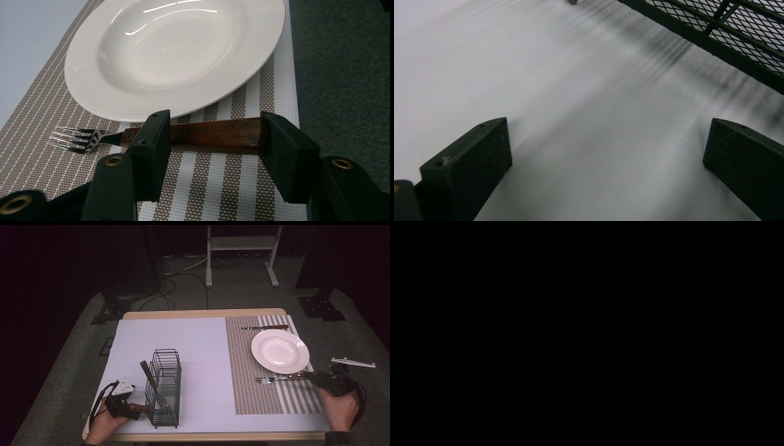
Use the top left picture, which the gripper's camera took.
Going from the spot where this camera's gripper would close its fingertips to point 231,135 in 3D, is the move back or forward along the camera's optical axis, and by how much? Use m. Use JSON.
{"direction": "back", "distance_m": 0.019}

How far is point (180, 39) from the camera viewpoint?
0.720 ft

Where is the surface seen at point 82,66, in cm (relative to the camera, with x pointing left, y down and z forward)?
(11.0, -4.3, 19.4)

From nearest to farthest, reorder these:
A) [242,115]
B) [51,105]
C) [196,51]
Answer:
1. [242,115]
2. [196,51]
3. [51,105]

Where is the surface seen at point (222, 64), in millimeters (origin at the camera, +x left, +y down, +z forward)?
(-24, -38, 163)

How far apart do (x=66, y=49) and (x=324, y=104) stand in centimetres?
96.3

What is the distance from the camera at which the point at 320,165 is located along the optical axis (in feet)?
0.221

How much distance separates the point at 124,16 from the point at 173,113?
0.161 meters

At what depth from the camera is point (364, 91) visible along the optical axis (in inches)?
33.71

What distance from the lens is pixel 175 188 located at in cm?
15.0

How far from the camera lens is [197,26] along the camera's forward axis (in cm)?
22.2

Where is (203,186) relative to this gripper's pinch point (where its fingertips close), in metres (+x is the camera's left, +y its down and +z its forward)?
(0.002, 0.047, 0.033)

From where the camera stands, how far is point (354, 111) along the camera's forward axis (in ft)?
2.712

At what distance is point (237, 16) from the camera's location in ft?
0.640

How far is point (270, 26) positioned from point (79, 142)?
19.9 cm

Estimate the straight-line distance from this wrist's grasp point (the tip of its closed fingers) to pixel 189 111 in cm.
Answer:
3.0

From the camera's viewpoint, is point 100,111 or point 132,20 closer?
point 100,111

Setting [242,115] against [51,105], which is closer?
[242,115]

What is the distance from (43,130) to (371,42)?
51.90 inches

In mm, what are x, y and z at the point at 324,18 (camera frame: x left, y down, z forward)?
(-728, -516, 1107)

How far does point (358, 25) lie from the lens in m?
1.031

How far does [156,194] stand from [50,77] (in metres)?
0.255

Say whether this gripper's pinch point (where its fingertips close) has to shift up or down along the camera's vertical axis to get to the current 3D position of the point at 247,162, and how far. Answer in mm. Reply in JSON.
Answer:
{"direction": "down", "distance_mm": 30}

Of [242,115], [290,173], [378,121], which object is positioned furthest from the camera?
[378,121]

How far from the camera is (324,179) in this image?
0.064 metres

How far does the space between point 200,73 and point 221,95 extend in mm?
56

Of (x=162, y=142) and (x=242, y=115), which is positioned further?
(x=242, y=115)
